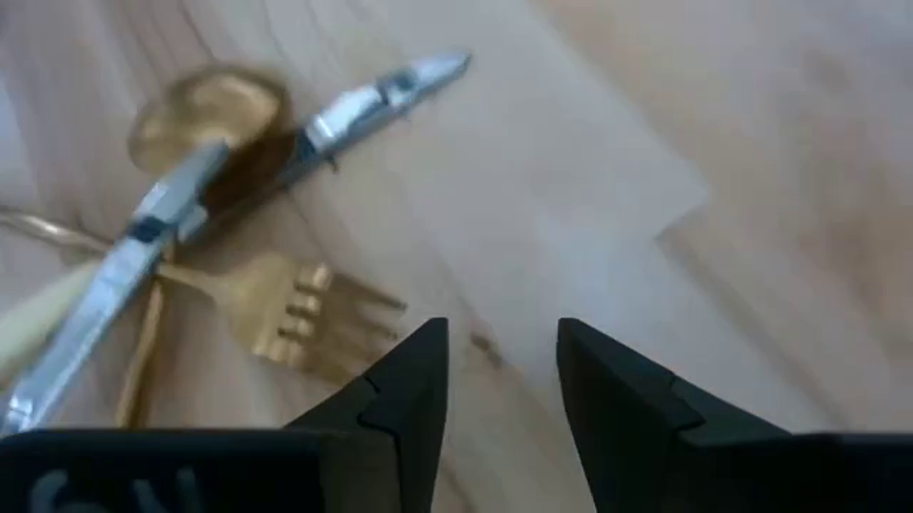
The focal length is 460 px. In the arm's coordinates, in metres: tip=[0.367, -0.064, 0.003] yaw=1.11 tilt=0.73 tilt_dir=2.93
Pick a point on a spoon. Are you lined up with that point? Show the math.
Spoon: at (207, 107)
Where the gripper would land if lowered straight down: (510, 340)
Gap right in the image ≈ -0.099 m
Gap up in the image ≈ 0.079 m
Image right, in the arm's axes = (cos(yaw), sin(yaw)) = (cos(1.11), sin(1.11)) = (0.445, 0.896)
Image up, in the arm's axes = (-sin(yaw), cos(yaw)) = (-0.896, 0.445)
Move = gap right * image right + gap up * image up = -0.099 * (0.445, 0.896) + 0.079 * (-0.896, 0.445) = (-0.115, -0.054) m
Target = tip + move = (0.367, -0.064) + (-0.115, -0.054) = (0.252, -0.118) m
Length of the move = sqrt((-0.115)^2 + (-0.054)^2) = 0.127 m
Lined up (within 0.02 m)? 0.127 >= 0.02, so no
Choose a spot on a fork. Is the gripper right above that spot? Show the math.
Fork: at (293, 317)
Where the gripper would land if lowered straight down: (510, 340)
Gap right in the image ≈ -0.058 m
Gap up in the image ≈ 0.007 m
Image right, in the arm's axes = (cos(yaw), sin(yaw)) = (cos(1.11), sin(1.11)) = (0.445, 0.896)
Image up, in the arm's axes = (-sin(yaw), cos(yaw)) = (-0.896, 0.445)
Move = gap right * image right + gap up * image up = -0.058 * (0.445, 0.896) + 0.007 * (-0.896, 0.445) = (-0.032, -0.049) m
Target = tip + move = (0.367, -0.064) + (-0.032, -0.049) = (0.335, -0.113) m
Length of the move = sqrt((-0.032)^2 + (-0.049)^2) = 0.059 m
Lined up (within 0.02 m)? 0.059 >= 0.02, so no
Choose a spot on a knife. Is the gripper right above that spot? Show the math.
Knife: at (343, 117)
Where the gripper would land if lowered straight down: (510, 340)
Gap right in the image ≈ -0.049 m
Gap up in the image ≈ 0.070 m
Image right, in the arm's axes = (cos(yaw), sin(yaw)) = (cos(1.11), sin(1.11)) = (0.445, 0.896)
Image up, in the arm's axes = (-sin(yaw), cos(yaw)) = (-0.896, 0.445)
Move = gap right * image right + gap up * image up = -0.049 * (0.445, 0.896) + 0.070 * (-0.896, 0.445) = (-0.085, -0.013) m
Target = tip + move = (0.367, -0.064) + (-0.085, -0.013) = (0.282, -0.077) m
Length of the move = sqrt((-0.085)^2 + (-0.013)^2) = 0.086 m
Lined up (within 0.02 m)? 0.086 >= 0.02, so no
